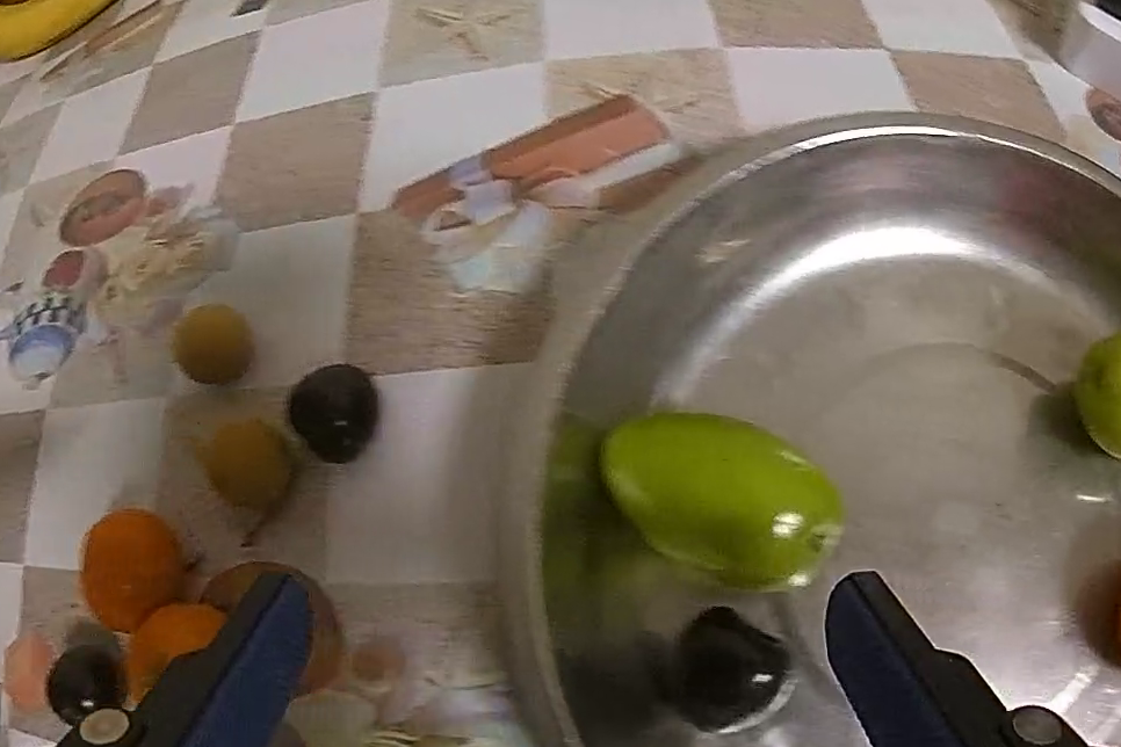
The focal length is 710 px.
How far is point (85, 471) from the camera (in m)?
0.211
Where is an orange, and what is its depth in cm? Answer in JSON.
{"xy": [132, 565], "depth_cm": 16.5}
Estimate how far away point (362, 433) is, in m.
0.190
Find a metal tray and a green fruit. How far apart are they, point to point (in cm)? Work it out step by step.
Metal tray: pixel (892, 294), depth ≈ 19.4 cm
Green fruit: pixel (706, 487), depth ≈ 15.3 cm
Difference across the image ≈ 8.3 cm
Depth difference = 19.4 - 15.3 = 4.1 cm
Distance = sqrt(difference across the image^2 + depth difference^2) = sqrt(8.3^2 + 4.1^2) = 9.3 cm
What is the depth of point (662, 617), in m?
0.168
